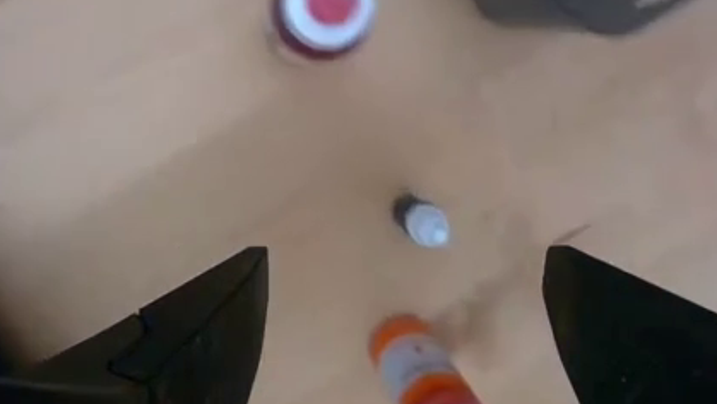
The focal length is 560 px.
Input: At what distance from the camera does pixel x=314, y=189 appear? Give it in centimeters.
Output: 27.4
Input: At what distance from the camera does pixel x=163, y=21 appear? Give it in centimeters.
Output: 24.3
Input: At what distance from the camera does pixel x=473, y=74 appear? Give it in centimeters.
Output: 27.6
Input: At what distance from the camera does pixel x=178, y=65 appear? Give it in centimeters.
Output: 24.8
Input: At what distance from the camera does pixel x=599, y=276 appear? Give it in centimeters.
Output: 9.1
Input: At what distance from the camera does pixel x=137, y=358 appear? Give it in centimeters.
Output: 6.9
